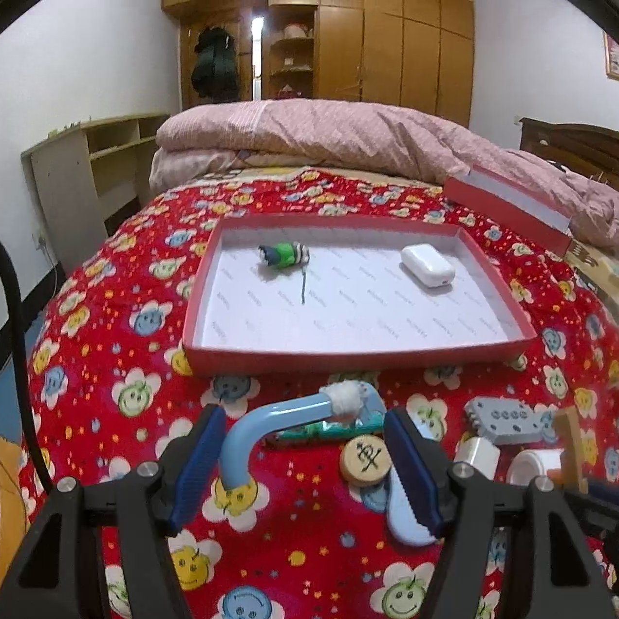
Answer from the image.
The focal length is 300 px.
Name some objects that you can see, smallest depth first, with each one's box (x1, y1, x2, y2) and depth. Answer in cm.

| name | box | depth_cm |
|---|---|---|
| blue curved plastic handle | [219, 394, 333, 490] | 10.5 |
| gray plastic remote | [465, 397, 544, 446] | 16.4 |
| red shallow box | [182, 214, 536, 375] | 25.1 |
| red shallow box | [443, 166, 571, 257] | 40.3 |

